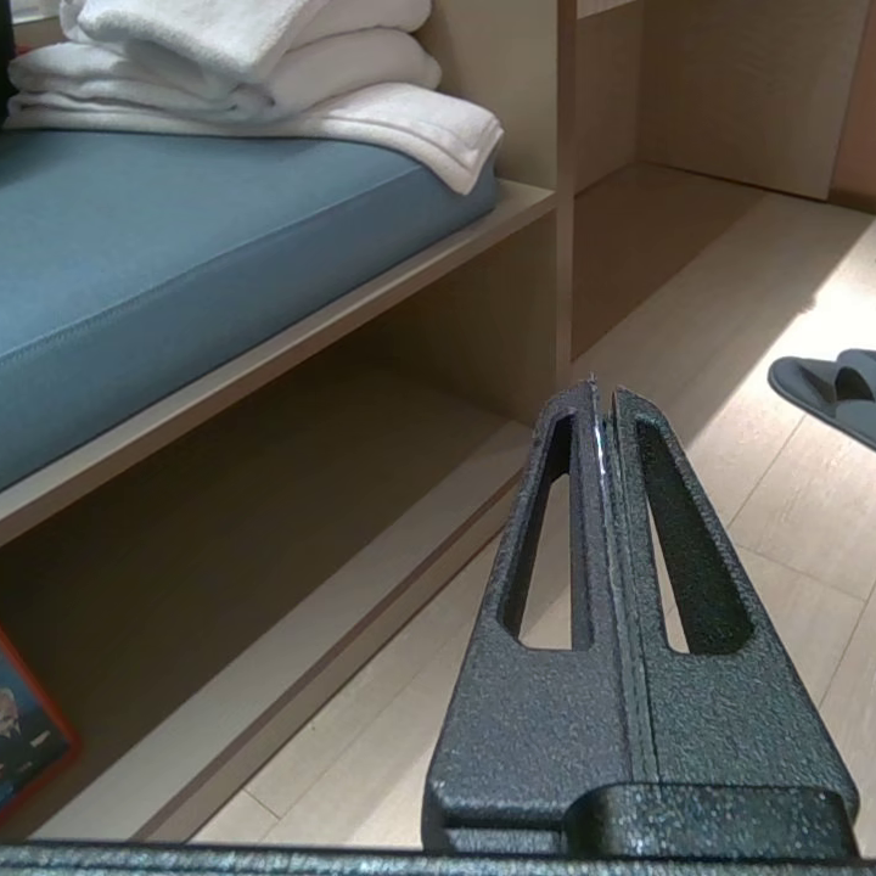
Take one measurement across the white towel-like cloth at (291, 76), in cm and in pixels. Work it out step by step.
Physical size: about 42.2 cm
Opposite edges: (20, 89), (439, 70)
Size in pixels = sqrt((439 - 20)^2 + (89 - 70)^2) = 419 px
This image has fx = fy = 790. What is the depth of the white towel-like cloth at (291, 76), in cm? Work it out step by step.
Depth = focal length * physical size / size in pixels = 790 * 42.2 / 419 = 79.6 cm
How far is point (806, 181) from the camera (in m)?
1.901
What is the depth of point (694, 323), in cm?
148.3
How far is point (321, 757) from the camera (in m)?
0.809
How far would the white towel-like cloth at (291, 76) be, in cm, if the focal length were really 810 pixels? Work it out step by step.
Depth = focal length * physical size / size in pixels = 810 * 42.2 / 419 = 81.6 cm
